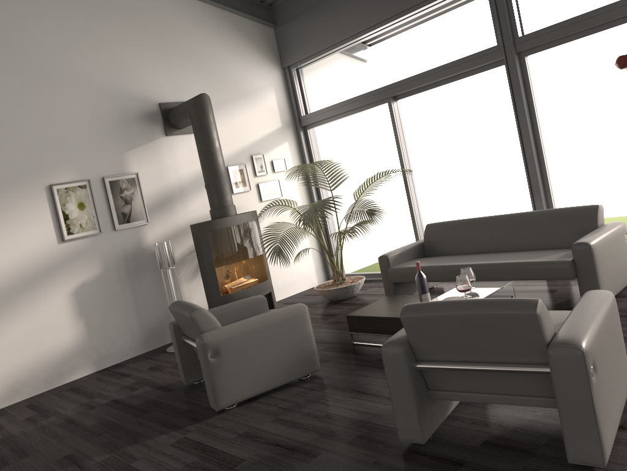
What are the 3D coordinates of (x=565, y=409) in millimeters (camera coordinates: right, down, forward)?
(1020, 788, 2197)

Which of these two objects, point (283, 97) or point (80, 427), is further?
point (283, 97)

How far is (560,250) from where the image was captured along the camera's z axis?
4581 mm

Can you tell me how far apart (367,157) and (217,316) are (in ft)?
15.7

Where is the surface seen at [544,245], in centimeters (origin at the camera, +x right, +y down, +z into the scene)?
(207, 27, 488)

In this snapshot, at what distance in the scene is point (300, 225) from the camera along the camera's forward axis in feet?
24.7

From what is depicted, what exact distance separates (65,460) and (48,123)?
334 centimetres

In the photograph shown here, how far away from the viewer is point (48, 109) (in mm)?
5434

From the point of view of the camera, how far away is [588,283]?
4086 mm

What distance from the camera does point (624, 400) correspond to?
8.39 ft

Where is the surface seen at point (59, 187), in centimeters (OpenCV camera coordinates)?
(-253, -27, 541)

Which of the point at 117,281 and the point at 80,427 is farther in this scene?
the point at 117,281

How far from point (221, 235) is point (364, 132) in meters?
3.67

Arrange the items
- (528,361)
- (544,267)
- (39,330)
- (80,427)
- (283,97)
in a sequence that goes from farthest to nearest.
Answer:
1. (283,97)
2. (39,330)
3. (544,267)
4. (80,427)
5. (528,361)

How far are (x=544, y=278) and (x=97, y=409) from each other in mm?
3674

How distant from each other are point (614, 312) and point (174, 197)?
4.80 metres

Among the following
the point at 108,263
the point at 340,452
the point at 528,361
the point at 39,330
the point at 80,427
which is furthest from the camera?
the point at 108,263

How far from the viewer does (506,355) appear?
93.8 inches

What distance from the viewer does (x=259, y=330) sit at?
3778mm

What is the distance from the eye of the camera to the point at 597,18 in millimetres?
4705

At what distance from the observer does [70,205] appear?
5.46m

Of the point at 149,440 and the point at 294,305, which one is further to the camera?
the point at 294,305

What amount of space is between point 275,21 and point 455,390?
615cm
